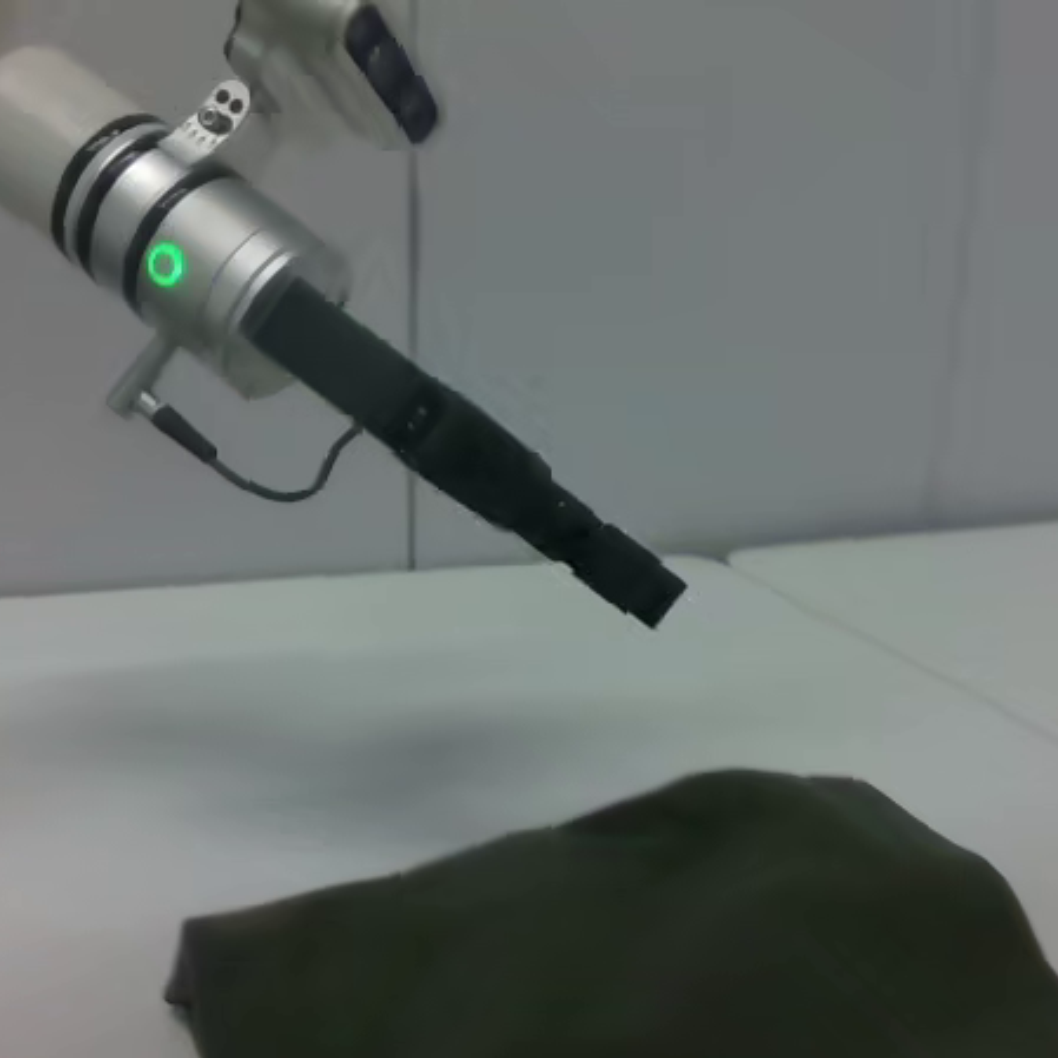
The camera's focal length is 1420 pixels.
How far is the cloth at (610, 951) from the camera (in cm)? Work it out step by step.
Physical span ≈ 27.5 cm
Edges: (180, 951), (1040, 951)
Apparent span = 1040 - 180 = 860 px
Distance from the camera = focal length × physical span / apparent span = 1420 × 27.5 / 860 = 45.4 cm
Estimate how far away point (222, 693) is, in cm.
70.0
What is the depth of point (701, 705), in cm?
70.2
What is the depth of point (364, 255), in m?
0.858
